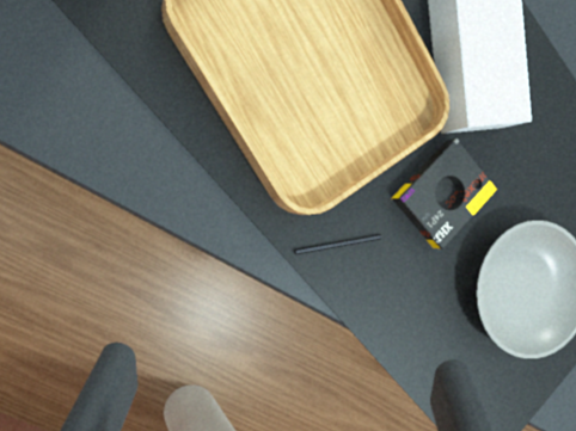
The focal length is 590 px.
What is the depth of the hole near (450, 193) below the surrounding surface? 1.2 centimeters
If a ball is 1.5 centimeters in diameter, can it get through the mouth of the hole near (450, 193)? Yes
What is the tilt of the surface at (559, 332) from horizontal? 50 degrees
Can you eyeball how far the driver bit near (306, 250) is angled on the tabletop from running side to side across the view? 9 degrees
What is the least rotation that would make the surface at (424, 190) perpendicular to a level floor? 90 degrees
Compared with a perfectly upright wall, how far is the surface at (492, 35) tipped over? 90 degrees
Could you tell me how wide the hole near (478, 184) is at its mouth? 0.8 centimeters
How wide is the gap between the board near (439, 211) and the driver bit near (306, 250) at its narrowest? 2.6 centimeters
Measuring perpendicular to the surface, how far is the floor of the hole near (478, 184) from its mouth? 0.4 centimeters
